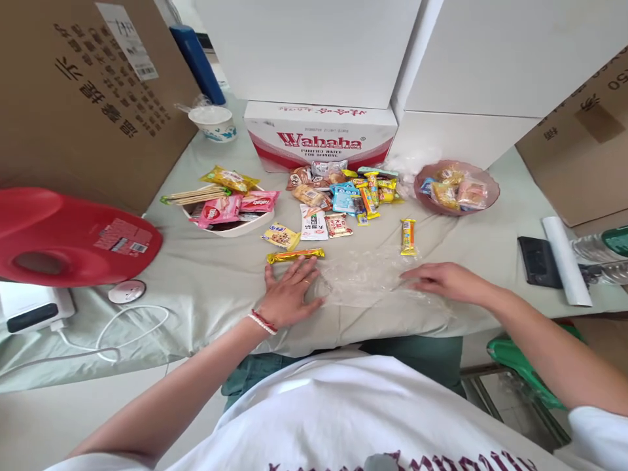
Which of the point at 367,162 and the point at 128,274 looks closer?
the point at 128,274

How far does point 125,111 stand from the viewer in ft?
1.58

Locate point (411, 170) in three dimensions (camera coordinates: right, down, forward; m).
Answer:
(0.247, -0.217, 0.490)

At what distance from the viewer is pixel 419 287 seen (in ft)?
1.14

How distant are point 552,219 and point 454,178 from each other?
31.7 centimetres

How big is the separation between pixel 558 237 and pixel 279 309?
2.313ft

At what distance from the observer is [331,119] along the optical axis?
459 millimetres

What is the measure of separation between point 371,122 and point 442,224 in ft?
1.21

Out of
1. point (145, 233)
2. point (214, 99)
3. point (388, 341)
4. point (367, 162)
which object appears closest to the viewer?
point (388, 341)

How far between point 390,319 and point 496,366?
0.77 meters

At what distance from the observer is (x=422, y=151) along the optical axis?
0.50m

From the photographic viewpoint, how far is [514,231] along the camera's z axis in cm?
48.7

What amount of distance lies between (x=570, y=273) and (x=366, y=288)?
48.2 cm

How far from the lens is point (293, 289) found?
1.283ft

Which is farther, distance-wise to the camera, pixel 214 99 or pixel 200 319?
pixel 214 99

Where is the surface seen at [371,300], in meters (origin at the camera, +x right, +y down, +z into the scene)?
(0.119, 0.177, 0.410)

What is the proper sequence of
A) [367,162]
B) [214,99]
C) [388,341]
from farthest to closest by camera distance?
1. [214,99]
2. [367,162]
3. [388,341]

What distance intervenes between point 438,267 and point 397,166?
1.208 ft

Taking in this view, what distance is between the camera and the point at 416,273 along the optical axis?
0.34 metres

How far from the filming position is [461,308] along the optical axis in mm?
403

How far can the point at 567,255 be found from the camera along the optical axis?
401 millimetres

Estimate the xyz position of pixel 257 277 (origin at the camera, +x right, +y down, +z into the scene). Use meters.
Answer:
(-0.113, 0.116, 0.461)
